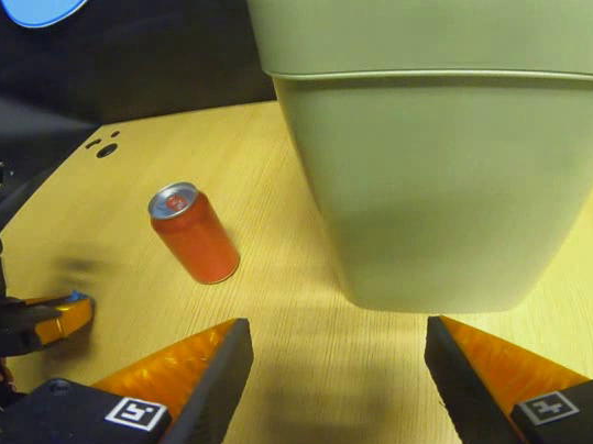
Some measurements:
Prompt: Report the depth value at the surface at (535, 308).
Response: ~0.240 meters

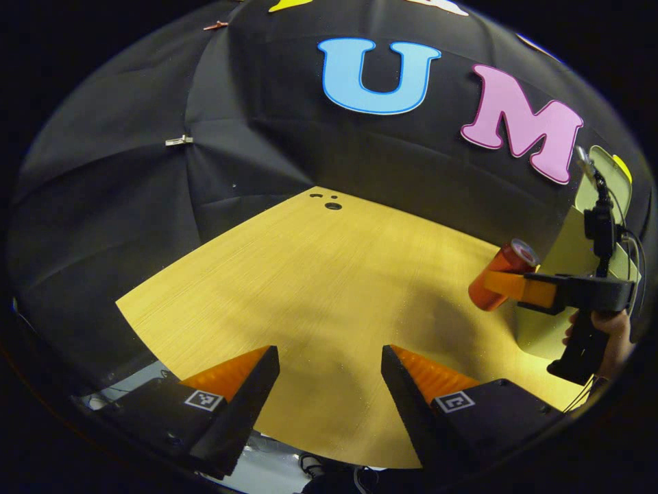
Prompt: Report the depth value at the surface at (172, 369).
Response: ~0.193 meters

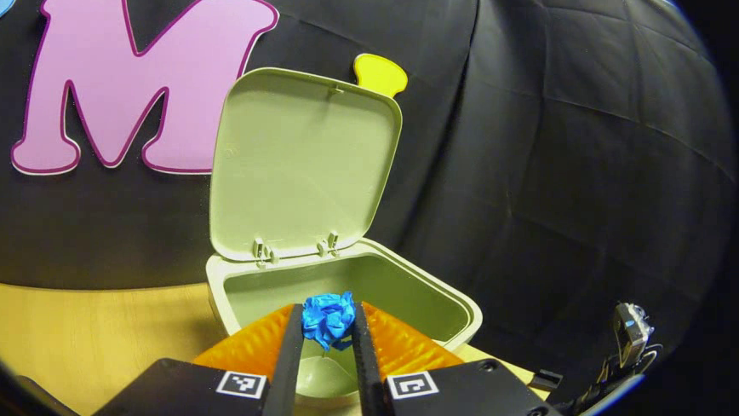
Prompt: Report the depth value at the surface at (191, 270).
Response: ~0.441 meters

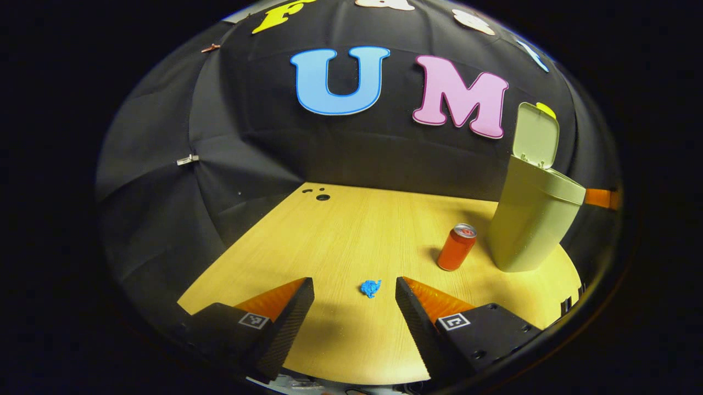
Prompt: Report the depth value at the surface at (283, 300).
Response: ~0.092 meters

